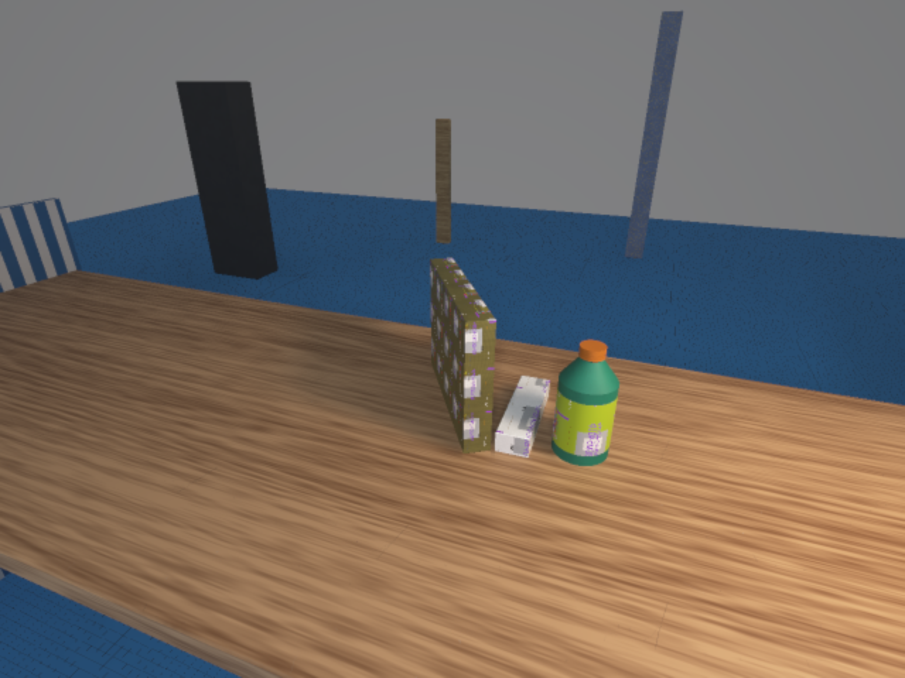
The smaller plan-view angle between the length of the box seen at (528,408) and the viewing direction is 19 deg.
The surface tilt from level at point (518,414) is 0 deg.
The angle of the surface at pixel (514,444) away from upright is 1 deg.
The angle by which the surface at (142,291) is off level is 0 deg.
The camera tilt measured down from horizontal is 26 deg.
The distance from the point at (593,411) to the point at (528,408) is 4.4 inches.
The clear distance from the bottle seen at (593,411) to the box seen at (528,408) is 0.9 inches.
